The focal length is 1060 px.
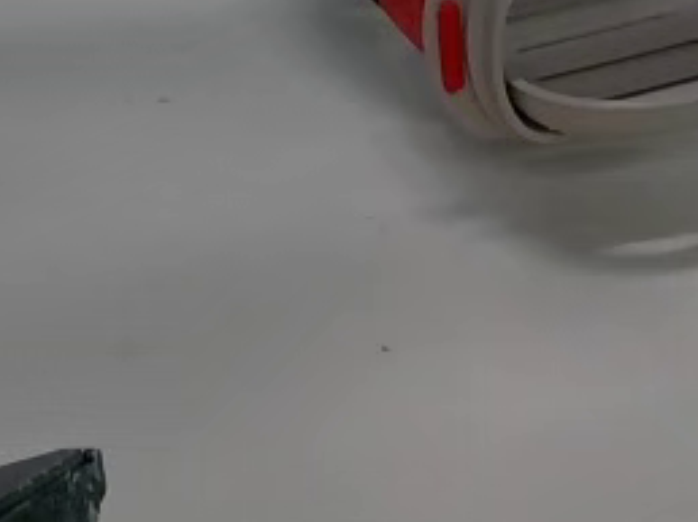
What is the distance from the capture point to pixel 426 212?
0.670ft

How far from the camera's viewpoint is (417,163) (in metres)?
0.22

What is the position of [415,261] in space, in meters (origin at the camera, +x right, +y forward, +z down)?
(0.012, 0.193, 0.000)

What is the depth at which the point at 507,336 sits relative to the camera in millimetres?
178

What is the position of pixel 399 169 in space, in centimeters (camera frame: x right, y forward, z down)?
(1.0, 21.5, -1.8)

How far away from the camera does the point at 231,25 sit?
10.00 inches

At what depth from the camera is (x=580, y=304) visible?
7.31 inches

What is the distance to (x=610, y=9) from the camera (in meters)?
0.20

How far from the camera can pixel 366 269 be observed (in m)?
0.19

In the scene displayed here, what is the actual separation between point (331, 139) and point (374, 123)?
1.1cm

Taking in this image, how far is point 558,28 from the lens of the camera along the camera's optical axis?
20.0 cm

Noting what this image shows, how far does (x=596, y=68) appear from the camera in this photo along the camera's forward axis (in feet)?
0.64

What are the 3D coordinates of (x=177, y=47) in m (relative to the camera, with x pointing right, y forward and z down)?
(-0.039, 0.247, -0.047)
